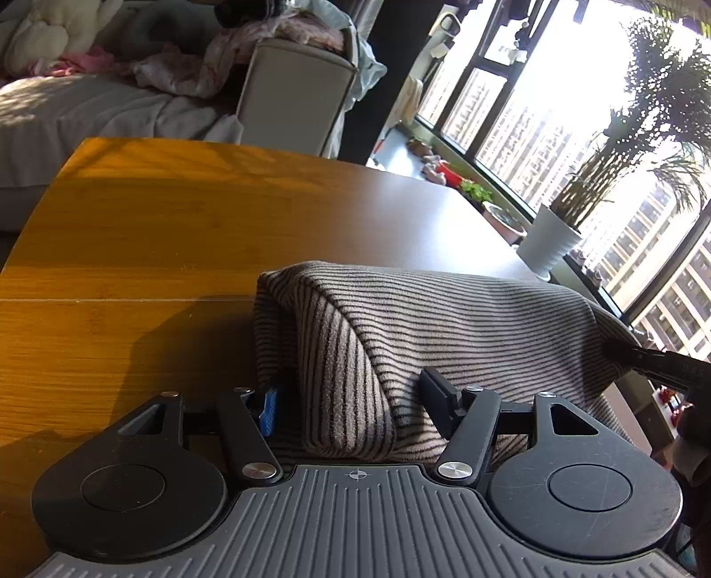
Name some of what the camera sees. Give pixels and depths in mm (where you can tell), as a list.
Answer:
- wooden table [133, 266]: 186 mm
- sofa [292, 88]: 633 mm
- grey-and-black striped garment [444, 321]
- white plant pot [548, 241]: 1617 mm

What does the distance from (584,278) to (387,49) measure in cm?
166.6

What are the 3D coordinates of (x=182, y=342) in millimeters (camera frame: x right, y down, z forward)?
(-96, 26, 166)

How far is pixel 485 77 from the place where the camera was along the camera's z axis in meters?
2.513

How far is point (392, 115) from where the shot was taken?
1.534 meters

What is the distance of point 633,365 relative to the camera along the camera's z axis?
0.625 ft

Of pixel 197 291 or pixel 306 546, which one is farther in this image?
pixel 197 291

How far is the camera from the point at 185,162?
0.301 m

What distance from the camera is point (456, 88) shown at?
287.8 cm

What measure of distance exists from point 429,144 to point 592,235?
197.5cm

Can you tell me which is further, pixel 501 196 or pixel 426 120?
pixel 426 120

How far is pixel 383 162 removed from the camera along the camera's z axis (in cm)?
231.3

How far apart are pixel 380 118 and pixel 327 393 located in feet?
4.552

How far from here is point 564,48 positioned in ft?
5.518

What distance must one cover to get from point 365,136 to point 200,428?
1400 millimetres

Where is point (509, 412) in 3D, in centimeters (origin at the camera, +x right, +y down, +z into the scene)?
(4.9, 3.8, 9.4)

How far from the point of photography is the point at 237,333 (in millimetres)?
186

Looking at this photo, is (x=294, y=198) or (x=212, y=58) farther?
(x=212, y=58)
